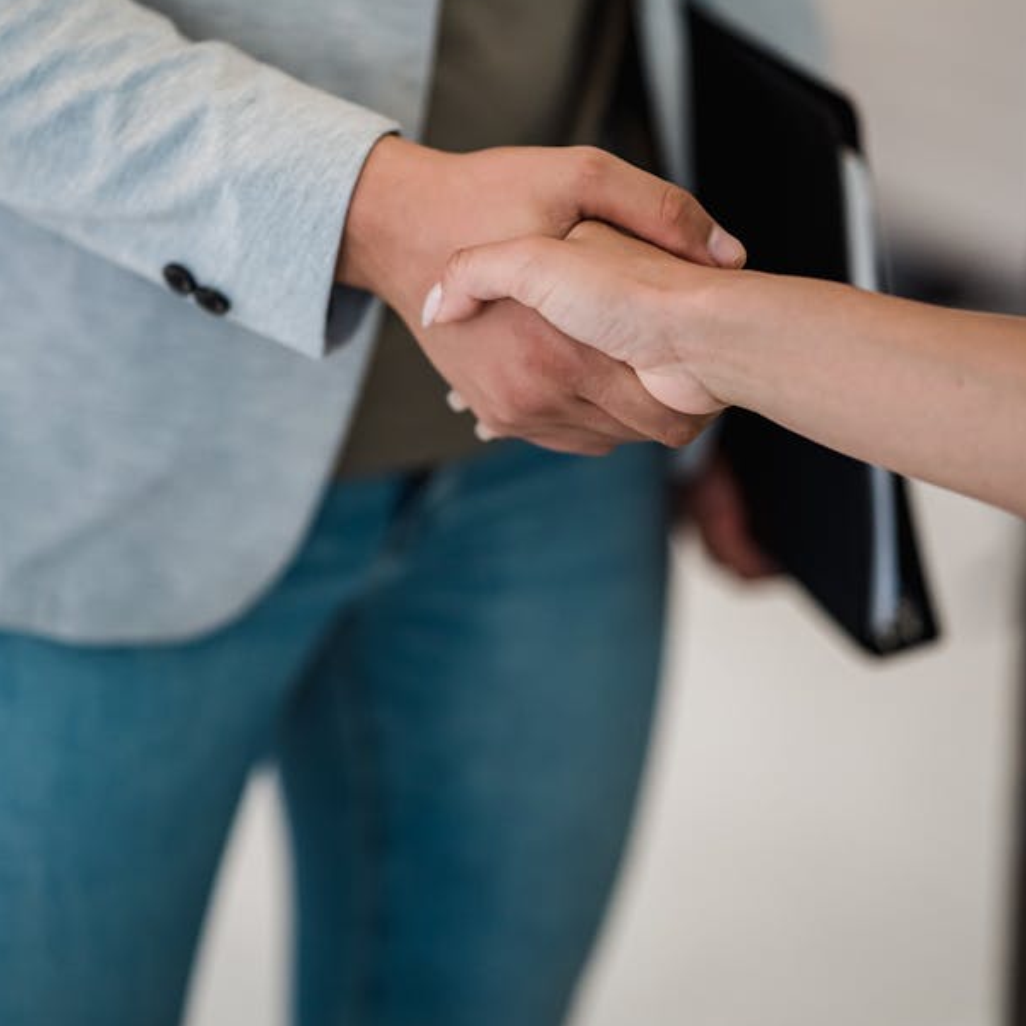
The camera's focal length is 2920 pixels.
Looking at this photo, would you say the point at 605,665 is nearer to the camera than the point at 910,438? No.
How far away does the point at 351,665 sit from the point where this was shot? 1.49 m.
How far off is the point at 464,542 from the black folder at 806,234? 0.25 m.
